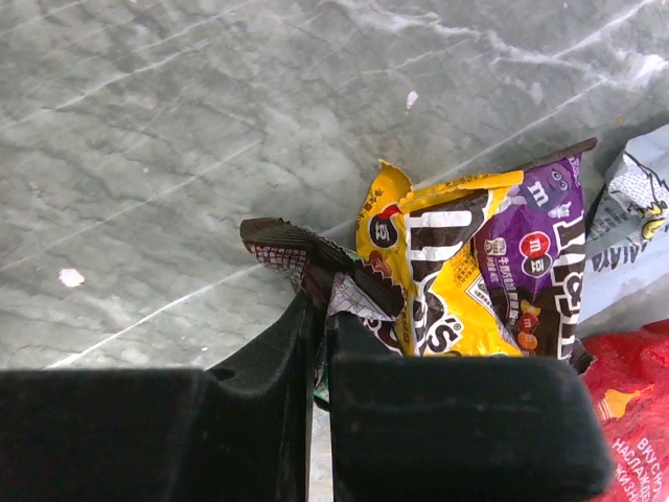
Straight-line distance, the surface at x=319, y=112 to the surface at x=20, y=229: four inches.
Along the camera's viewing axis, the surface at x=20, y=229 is five inches out.
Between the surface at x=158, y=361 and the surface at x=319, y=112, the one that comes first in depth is the surface at x=319, y=112.
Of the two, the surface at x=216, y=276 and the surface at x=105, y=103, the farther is the surface at x=216, y=276.
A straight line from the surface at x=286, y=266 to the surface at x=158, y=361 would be three inches long.
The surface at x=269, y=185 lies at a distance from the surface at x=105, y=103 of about two inches.
